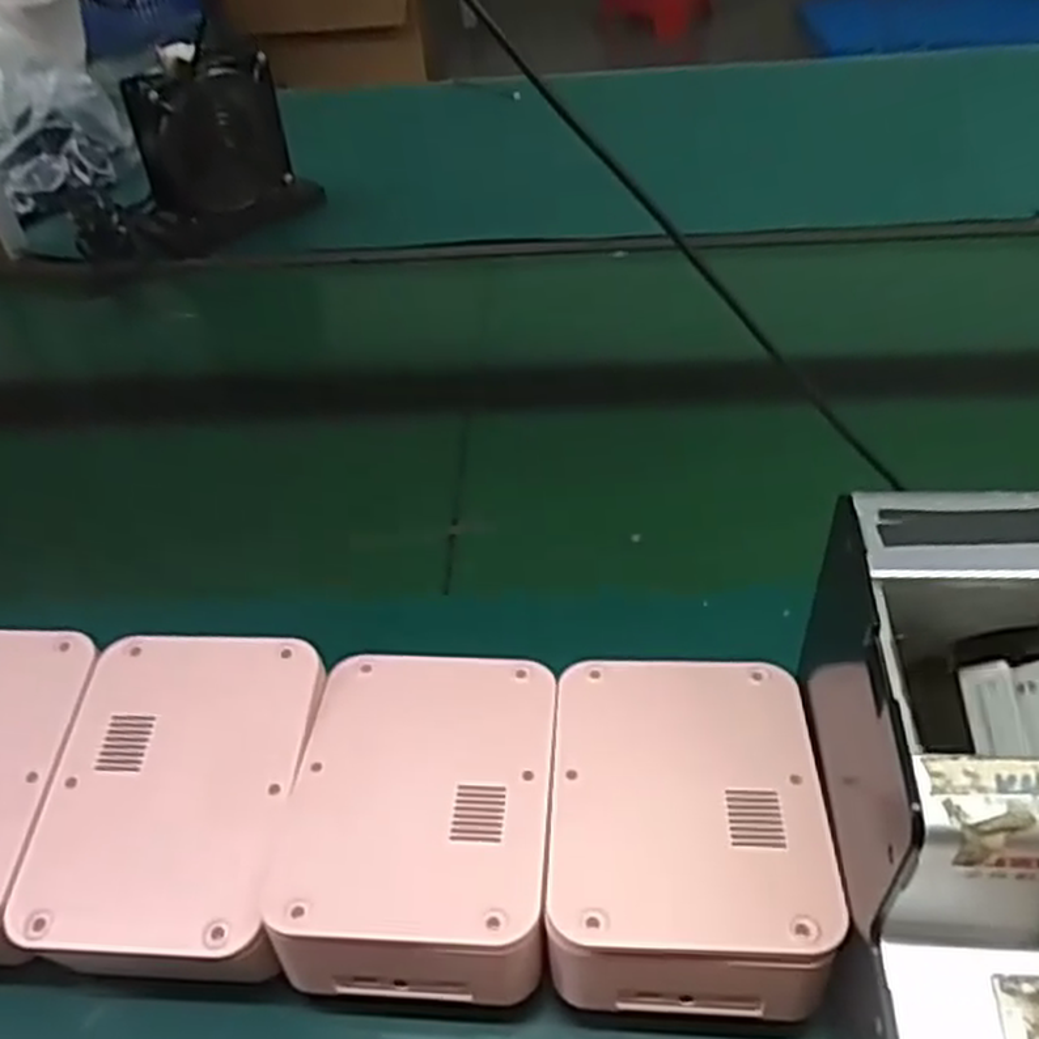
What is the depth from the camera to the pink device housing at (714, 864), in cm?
36.8
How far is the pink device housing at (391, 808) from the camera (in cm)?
37.9
